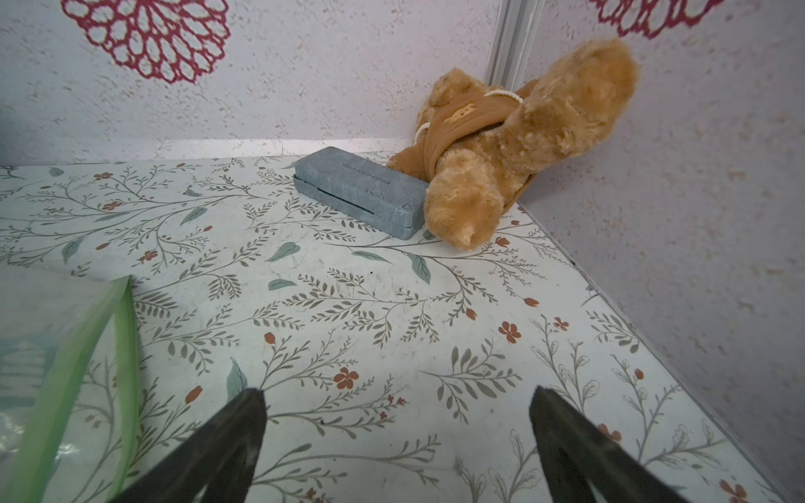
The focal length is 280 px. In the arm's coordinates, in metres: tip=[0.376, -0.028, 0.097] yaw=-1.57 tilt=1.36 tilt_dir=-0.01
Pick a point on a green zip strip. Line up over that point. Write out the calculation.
Green zip strip: pixel (68, 362)
Spot straight below the gripper: (394, 485)
Offset right in the picture ≈ -0.160 m
Offset up in the picture ≈ 0.030 m
Picture right, in the arm's axes = (cos(yaw), sin(yaw)) = (cos(-1.57), sin(-1.57)) = (0.001, -1.000)
Picture up, in the arm's axes = (-sin(yaw), cos(yaw)) = (1.000, 0.001)
Move = offset right × picture right + offset up × picture up = -0.160 × (0.001, -1.000) + 0.030 × (1.000, 0.001) = (0.030, 0.160) m
Target = tip + move = (0.376, -0.028) + (0.030, 0.160) = (0.406, 0.132) m
Distance to move = √(0.030² + 0.160²) = 0.163 m
Lined up before moving (within 0.02 m)? 0.163 ≥ 0.02, so no
